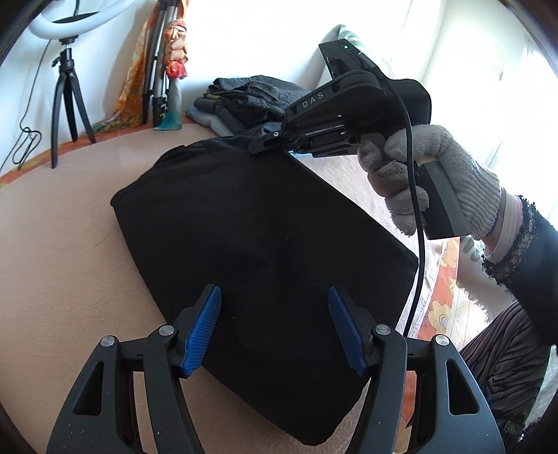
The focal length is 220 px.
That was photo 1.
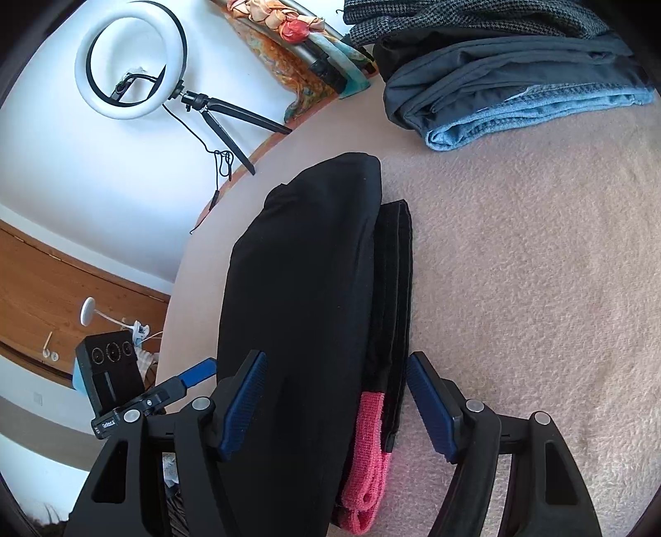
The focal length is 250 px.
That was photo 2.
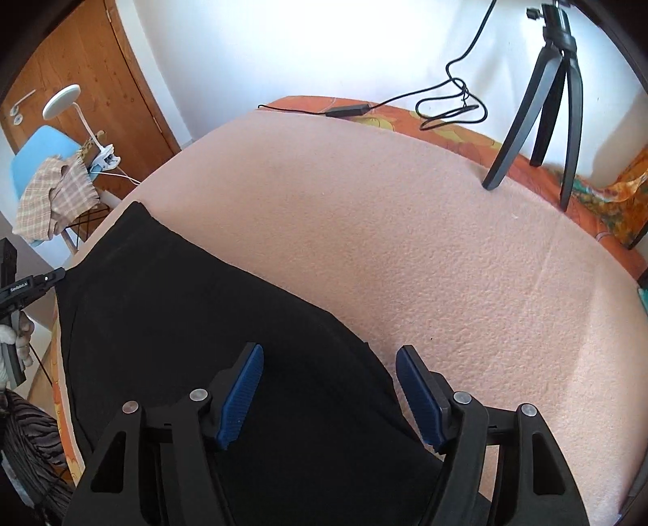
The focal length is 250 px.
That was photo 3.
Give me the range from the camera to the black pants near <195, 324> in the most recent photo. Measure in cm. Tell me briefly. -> Roughly 15.2 cm.
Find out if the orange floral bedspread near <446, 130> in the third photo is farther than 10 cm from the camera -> yes
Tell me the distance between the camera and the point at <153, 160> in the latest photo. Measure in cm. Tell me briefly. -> Close to 109.6 cm.
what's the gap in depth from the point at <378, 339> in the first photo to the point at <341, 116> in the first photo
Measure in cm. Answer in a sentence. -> The point at <341, 116> in the first photo sits 8.3 cm further back.
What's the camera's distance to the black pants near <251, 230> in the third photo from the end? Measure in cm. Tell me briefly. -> 15.9 cm, roughly.
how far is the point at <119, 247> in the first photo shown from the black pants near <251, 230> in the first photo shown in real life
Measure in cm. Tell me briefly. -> roughly 12.5 cm
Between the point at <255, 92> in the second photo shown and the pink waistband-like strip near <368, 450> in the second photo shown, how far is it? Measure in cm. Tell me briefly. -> That's roughly 53.5 cm.
